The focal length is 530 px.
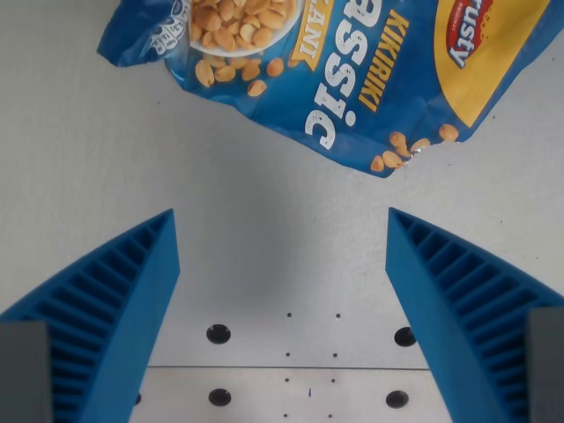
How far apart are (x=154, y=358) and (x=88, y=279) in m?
0.309

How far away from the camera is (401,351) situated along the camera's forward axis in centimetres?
40.4

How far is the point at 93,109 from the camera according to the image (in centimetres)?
32.3

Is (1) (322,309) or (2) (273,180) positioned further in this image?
(1) (322,309)

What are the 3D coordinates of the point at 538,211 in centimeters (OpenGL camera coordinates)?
(16.9, 0.4, -35.7)

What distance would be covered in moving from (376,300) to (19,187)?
0.826 feet

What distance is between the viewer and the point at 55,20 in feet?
0.988

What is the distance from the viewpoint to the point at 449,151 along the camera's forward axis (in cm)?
33.8

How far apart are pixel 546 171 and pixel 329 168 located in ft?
0.458

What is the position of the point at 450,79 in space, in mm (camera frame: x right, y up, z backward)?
(89, 74, -287)

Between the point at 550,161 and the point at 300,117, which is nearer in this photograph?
the point at 300,117

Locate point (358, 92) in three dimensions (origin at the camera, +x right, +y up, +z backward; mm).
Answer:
(41, 71, -300)

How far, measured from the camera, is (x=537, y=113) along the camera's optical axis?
329 mm

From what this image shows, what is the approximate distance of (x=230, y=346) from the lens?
400 mm

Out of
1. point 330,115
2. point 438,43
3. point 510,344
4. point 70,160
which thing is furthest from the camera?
point 70,160

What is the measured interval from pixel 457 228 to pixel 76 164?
253 mm

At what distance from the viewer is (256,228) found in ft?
1.177

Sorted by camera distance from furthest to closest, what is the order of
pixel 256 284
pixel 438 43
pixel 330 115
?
pixel 256 284 > pixel 330 115 > pixel 438 43

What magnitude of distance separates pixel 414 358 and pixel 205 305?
16.3 cm

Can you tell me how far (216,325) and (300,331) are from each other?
63 mm

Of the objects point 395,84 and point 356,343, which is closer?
point 395,84

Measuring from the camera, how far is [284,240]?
363 mm

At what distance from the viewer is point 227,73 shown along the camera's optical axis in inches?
12.15
